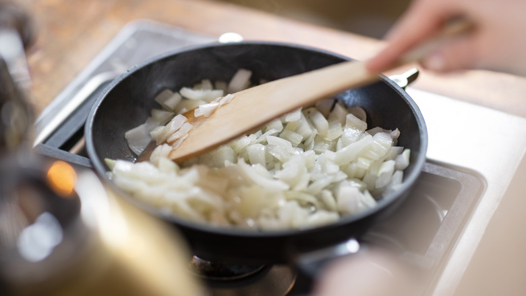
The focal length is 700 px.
I'm trying to tell which is farther from the camera, the wooden spatula or the pan rim.
Answer: wooden spatula
How long is the pan rim, measured along its longest visible side in m?
Answer: 0.245
Work out how long the wooden spatula is. Use m.
Answer: 0.293
What is the distance between the camera and the stove burner at pixel <222, 269> in m?
Answer: 0.581
